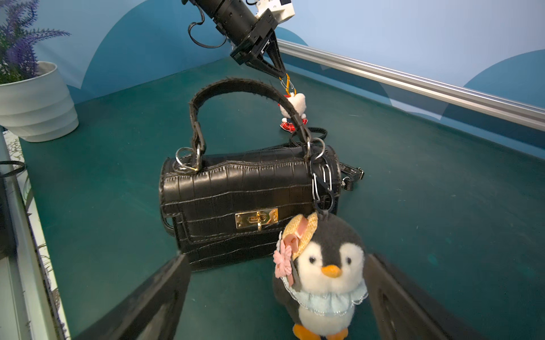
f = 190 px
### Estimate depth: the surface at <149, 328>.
Around 6.9 cm.

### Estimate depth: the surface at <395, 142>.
Around 45.8 cm.

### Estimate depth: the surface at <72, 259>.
Around 24.7 cm.

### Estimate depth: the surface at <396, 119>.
Around 53.5 cm.

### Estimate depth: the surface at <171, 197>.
Around 17.6 cm.

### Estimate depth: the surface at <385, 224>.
Around 30.1 cm.

